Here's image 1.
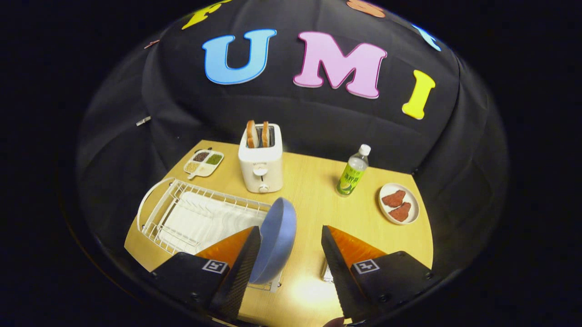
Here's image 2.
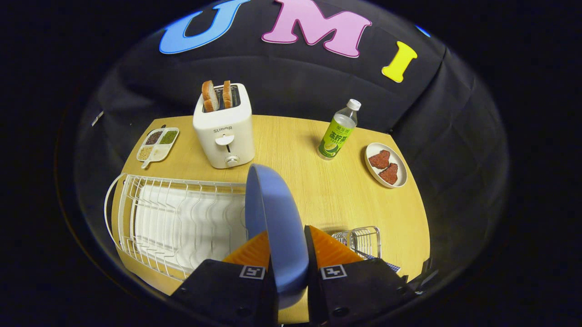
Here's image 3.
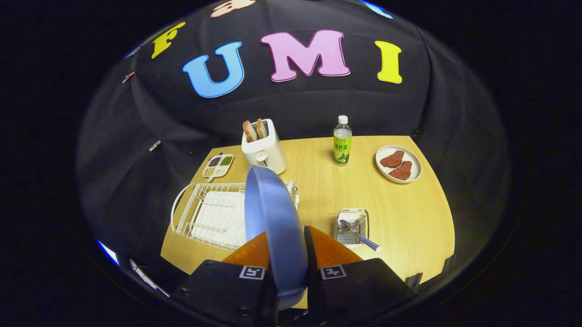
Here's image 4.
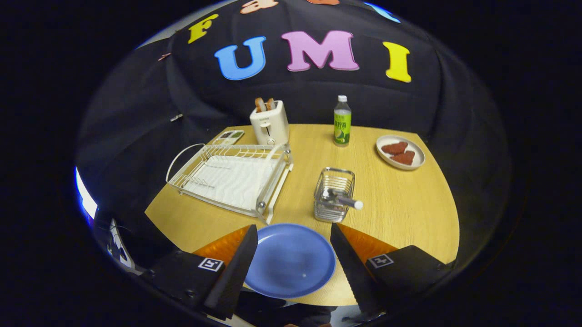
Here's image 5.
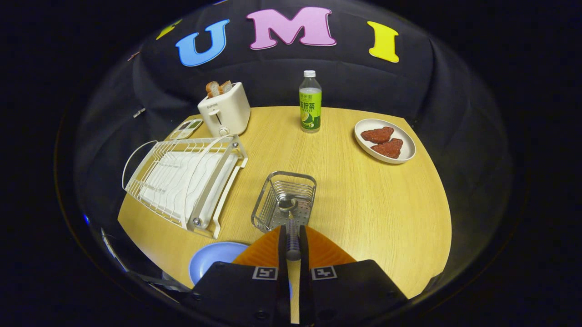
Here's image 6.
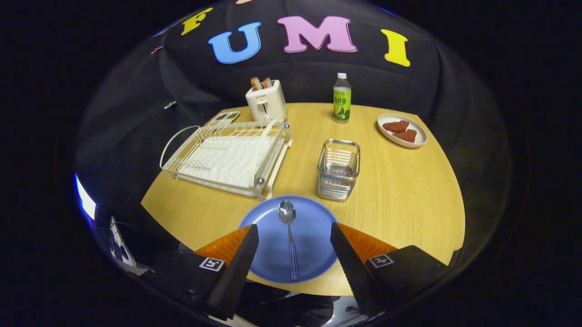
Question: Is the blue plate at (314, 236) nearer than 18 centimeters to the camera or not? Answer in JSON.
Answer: {"answer": false}

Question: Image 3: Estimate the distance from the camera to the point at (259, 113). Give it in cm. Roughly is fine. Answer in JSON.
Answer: {"answer_cm": 65}

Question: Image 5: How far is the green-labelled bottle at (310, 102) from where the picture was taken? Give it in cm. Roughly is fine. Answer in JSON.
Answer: {"answer_cm": 34}

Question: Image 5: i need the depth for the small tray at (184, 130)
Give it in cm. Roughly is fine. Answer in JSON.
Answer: {"answer_cm": 51}

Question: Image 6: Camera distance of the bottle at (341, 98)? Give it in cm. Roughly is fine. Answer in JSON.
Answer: {"answer_cm": 41}

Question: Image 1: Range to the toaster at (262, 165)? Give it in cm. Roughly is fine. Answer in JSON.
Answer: {"answer_cm": 36}

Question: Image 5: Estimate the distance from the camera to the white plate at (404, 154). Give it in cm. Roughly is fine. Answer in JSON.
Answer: {"answer_cm": 34}

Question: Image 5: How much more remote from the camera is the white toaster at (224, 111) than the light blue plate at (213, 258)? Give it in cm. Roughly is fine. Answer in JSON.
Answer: {"answer_cm": 16}

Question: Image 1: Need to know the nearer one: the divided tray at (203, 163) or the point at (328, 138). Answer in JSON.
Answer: {"answer": "divided tray at (203, 163)"}

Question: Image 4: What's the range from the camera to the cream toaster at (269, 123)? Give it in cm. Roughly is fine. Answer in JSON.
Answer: {"answer_cm": 49}

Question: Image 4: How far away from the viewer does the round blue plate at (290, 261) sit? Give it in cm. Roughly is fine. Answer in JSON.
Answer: {"answer_cm": 24}

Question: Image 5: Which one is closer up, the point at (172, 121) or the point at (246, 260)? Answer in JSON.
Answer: {"answer": "point at (246, 260)"}

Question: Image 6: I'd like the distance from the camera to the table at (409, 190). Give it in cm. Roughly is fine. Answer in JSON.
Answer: {"answer_cm": 27}

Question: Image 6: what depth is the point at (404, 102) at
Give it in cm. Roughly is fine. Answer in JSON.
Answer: {"answer_cm": 57}

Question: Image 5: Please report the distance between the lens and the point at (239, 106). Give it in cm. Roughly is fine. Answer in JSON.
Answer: {"answer_cm": 40}

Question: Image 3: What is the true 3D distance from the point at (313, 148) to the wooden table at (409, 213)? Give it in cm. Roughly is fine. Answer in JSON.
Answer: {"answer_cm": 48}

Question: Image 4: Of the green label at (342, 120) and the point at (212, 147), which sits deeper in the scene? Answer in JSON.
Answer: {"answer": "point at (212, 147)"}

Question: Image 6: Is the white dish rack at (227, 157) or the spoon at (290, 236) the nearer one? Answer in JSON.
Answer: {"answer": "spoon"}

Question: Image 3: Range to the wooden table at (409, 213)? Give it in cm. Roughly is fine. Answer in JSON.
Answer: {"answer_cm": 33}

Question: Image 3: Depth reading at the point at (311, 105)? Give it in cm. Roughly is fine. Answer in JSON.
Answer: {"answer_cm": 61}

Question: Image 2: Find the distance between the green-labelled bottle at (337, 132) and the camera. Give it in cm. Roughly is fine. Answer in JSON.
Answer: {"answer_cm": 33}

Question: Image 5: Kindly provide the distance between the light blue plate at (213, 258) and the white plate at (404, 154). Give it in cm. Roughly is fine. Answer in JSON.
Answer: {"answer_cm": 53}

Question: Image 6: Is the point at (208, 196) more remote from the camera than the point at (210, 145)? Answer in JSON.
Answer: {"answer": false}

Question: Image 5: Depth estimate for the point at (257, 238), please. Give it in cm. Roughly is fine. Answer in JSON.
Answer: {"answer_cm": 23}

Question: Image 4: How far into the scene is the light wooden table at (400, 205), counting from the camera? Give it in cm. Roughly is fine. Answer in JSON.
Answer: {"answer_cm": 30}

